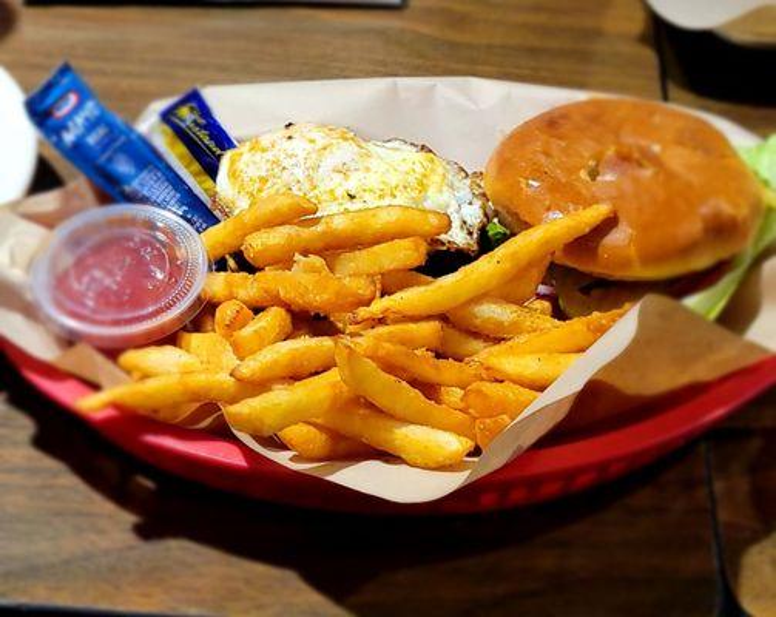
What would you say the width of the burger at x=642, y=188 is? Tell me briefly.
=> I'd estimate 4.0 in.
Edge to edge, how wide is the single french fry at x=486, y=269? Tell me briefly.
=> About 0.5 in.
What would you say the width of the clear plastic lid at x=121, y=275 is? Tell me briefly.
=> Looks like 2.5 in.
Roughly how far is the pile of french fries at x=361, y=338 from the fried egg at x=352, y=176 in the actual scene? Tell me briefly.
=> They're about 2.5 in apart.
Need depth of the fried egg at x=352, y=176 from the camera. Tell me briefly.
=> That's 21.2 in.
What's the real length of the pile of french fries at x=361, y=338, longest dimension? Tell me briefly.
=> Looks like 8.4 in.
